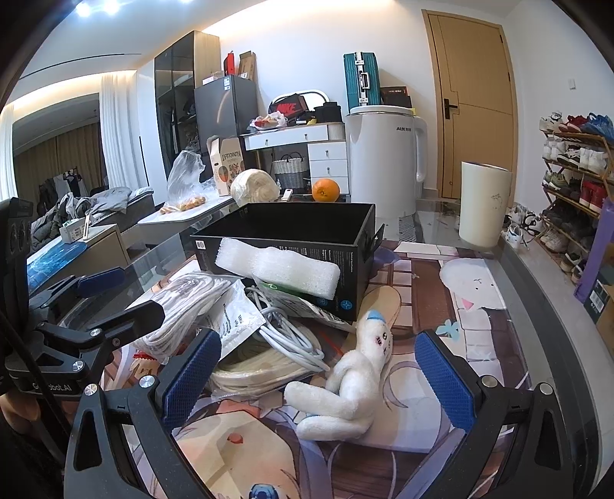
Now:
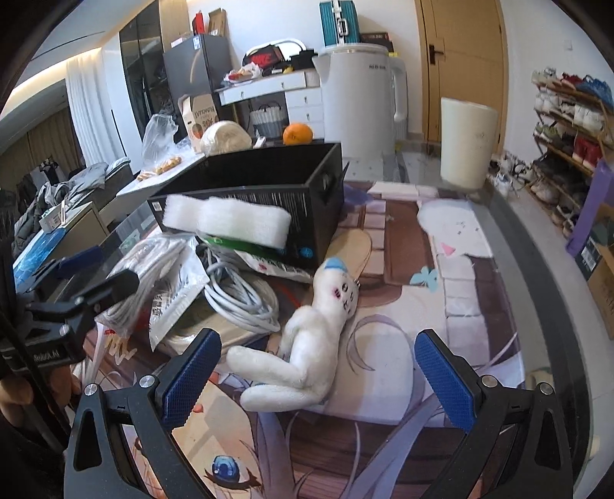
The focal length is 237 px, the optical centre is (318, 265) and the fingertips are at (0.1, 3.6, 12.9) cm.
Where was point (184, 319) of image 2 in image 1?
[230, 356]
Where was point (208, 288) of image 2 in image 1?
[265, 329]
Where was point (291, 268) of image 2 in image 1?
[336, 318]
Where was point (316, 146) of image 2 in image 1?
[351, 205]
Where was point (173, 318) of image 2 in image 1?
[222, 353]
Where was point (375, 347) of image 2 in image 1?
[407, 388]
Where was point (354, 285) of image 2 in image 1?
[390, 334]
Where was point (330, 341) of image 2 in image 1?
[375, 380]
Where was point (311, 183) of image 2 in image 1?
[358, 243]
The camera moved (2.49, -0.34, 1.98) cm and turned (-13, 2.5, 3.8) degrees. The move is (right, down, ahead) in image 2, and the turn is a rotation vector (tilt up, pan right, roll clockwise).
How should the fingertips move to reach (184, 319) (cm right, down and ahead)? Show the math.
Match in image 1: (230, 356)
Lens distortion: too large to triangulate
Depth ≈ 14.5 cm
Right of the camera ≈ -9.5 cm
Down from the camera ≈ 3.8 cm
From the fingertips = (right, down, depth) − fingertips = (-9.5, 3.8, 14.5) − (0.1, 3.6, 12.9) = (-9.6, 0.2, 1.6) cm
Between the fingers? no
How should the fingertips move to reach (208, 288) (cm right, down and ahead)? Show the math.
Match in image 1: (265, 329)
Lens distortion: too large to triangulate
Depth ≈ 11.9 cm
Right of the camera ≈ -6.0 cm
Down from the camera ≈ 1.2 cm
From the fingertips = (right, down, depth) − fingertips = (-6.0, 1.2, 11.9) − (0.1, 3.6, 12.9) = (-6.1, -2.4, -1.0) cm
Between the fingers? no
